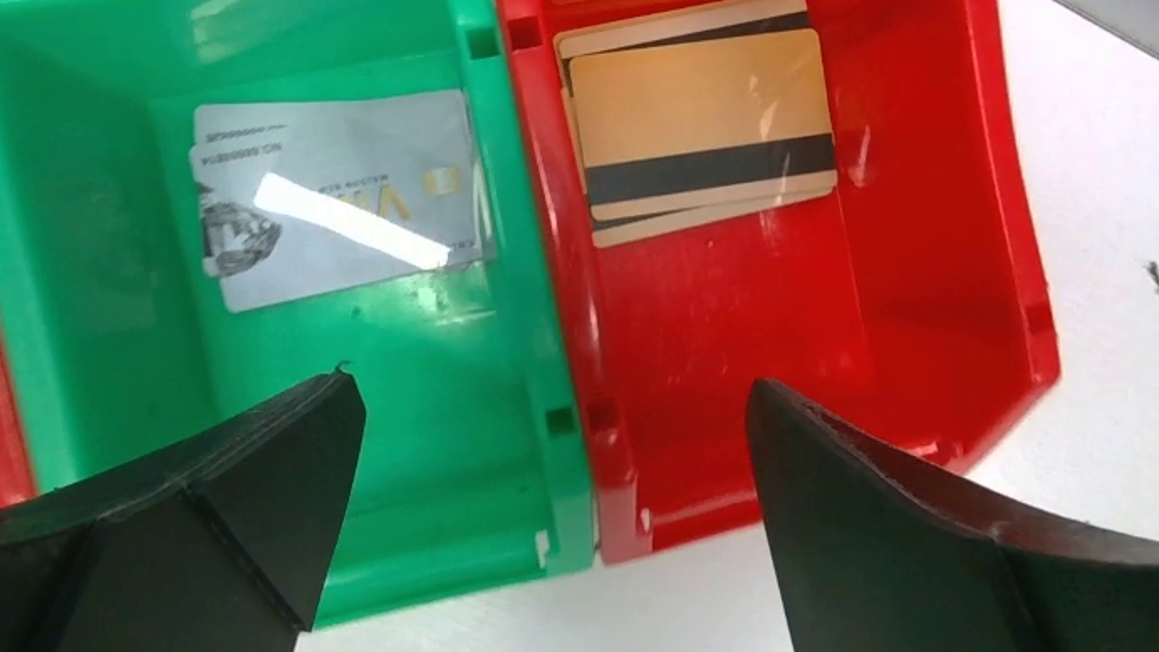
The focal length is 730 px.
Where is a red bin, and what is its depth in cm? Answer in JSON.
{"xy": [862, 294], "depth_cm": 25.1}
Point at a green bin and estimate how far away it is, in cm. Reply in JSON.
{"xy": [81, 49], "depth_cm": 18.1}
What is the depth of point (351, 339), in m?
0.24
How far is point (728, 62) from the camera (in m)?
0.24
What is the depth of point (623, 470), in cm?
17.3
